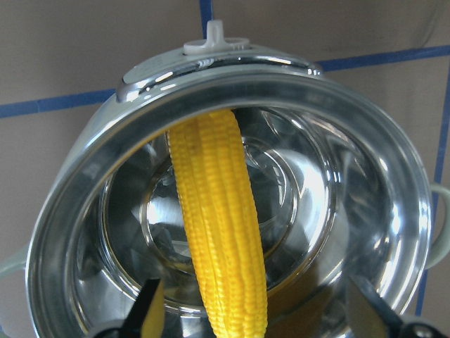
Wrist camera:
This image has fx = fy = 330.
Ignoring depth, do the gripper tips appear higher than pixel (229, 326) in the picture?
yes
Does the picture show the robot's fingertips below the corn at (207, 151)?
yes
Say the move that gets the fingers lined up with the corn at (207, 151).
2.4 centimetres to the left, then 6.5 centimetres up
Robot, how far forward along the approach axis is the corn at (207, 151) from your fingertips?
4.0 centimetres
